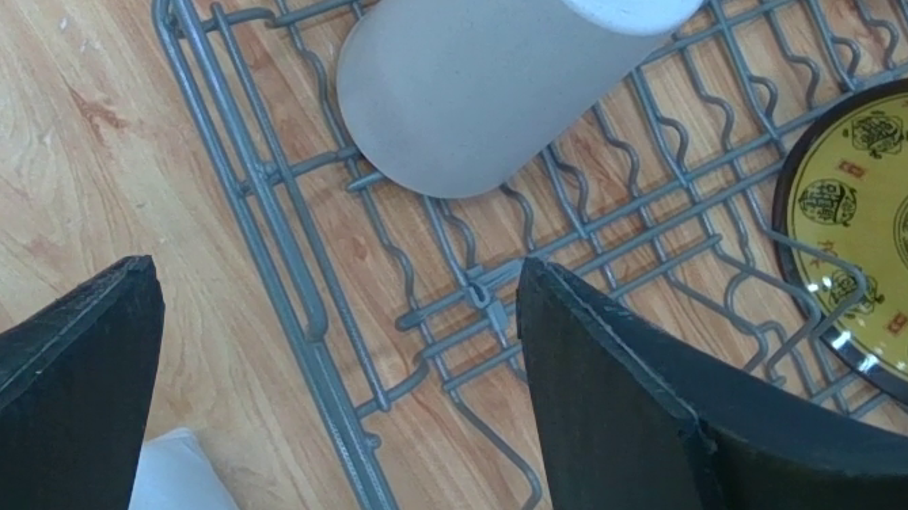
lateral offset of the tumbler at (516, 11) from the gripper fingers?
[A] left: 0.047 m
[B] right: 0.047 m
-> B
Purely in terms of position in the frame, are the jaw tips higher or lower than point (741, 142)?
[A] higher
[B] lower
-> B
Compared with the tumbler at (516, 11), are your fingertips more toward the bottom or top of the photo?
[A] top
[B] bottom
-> B
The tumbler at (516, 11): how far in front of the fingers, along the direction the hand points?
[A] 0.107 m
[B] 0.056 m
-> A
